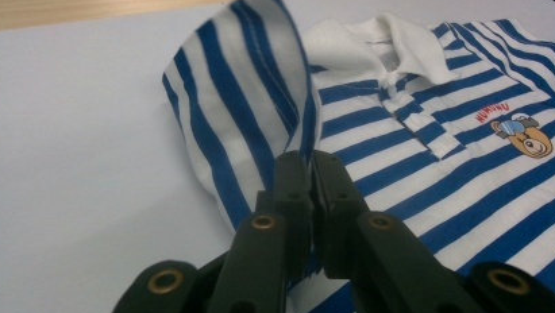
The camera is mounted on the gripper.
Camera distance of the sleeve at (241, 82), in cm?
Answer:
12.6
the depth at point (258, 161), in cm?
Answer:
11.3
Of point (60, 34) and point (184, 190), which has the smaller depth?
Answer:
point (184, 190)
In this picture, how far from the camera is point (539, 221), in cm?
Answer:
15.0
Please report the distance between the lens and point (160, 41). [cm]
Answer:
18.2
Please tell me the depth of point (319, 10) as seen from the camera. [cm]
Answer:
24.0
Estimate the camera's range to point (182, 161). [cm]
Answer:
13.6
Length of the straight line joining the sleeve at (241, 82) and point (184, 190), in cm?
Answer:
5.3
